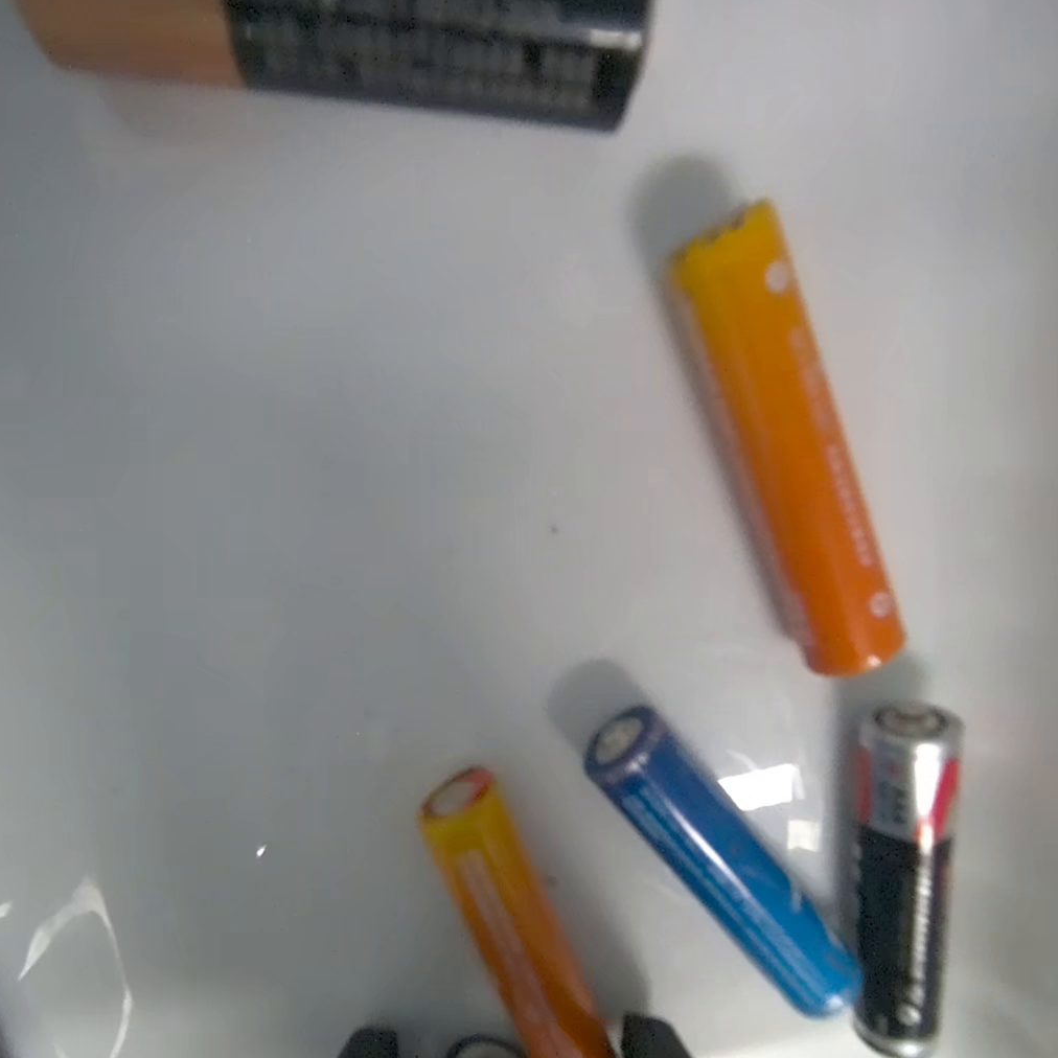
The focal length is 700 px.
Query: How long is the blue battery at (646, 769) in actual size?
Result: 4.4 cm
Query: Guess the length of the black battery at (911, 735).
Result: 4.2 cm
